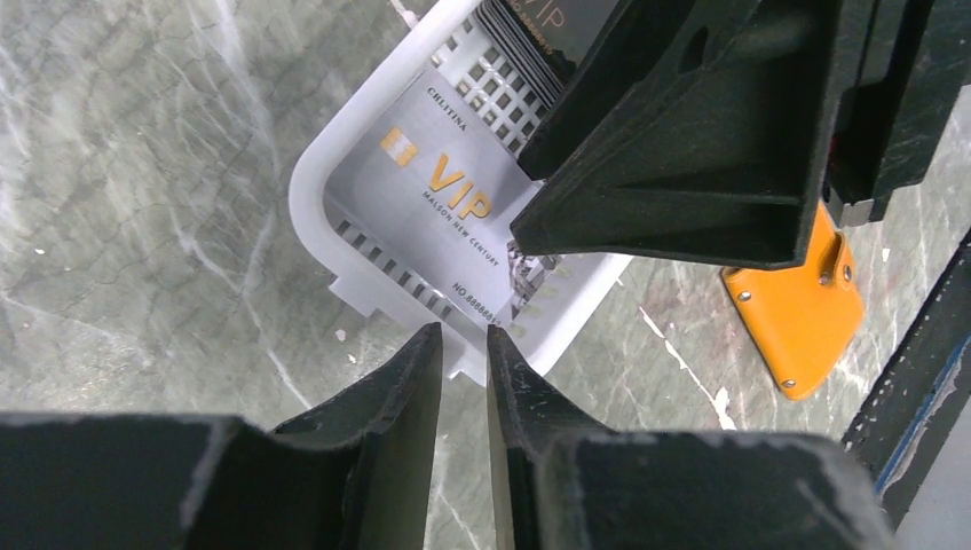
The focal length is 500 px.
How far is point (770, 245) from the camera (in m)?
0.132
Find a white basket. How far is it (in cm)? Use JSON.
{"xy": [376, 285], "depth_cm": 14.3}
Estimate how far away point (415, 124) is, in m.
0.169
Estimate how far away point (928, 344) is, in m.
0.382
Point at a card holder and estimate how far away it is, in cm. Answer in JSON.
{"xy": [800, 303], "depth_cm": 28.1}
